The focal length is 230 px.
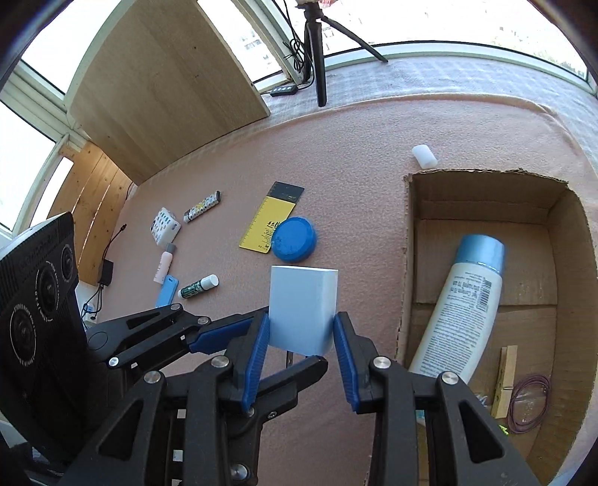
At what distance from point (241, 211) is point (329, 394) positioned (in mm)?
248

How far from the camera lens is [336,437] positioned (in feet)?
0.527

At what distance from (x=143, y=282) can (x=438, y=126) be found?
54.8 centimetres

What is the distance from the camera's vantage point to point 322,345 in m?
0.111

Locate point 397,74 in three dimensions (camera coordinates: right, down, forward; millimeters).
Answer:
(170, -324, 277)

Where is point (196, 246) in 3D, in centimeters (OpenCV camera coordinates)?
(-15.8, -2.2, 32.7)

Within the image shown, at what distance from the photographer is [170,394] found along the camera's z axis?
0.062 metres

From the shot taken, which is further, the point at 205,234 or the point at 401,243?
the point at 205,234

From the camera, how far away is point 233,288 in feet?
0.872

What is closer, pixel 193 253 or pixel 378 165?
pixel 378 165

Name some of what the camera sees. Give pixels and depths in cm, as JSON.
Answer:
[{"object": "pink bench", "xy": [355, 156], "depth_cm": 25.2}, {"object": "pale blue charger block", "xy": [304, 310], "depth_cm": 11.4}, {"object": "blue cap", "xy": [294, 239], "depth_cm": 23.4}, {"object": "white cap", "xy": [425, 157], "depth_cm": 20.1}, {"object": "cardboard box", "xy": [410, 238], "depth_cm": 14.1}]

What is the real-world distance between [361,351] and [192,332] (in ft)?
0.304

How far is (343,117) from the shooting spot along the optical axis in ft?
0.934

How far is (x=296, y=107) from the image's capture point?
34.8 cm

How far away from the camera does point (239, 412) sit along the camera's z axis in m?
0.064

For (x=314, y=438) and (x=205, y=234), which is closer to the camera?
(x=314, y=438)

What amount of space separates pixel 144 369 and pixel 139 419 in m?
0.056

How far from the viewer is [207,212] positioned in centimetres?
34.3
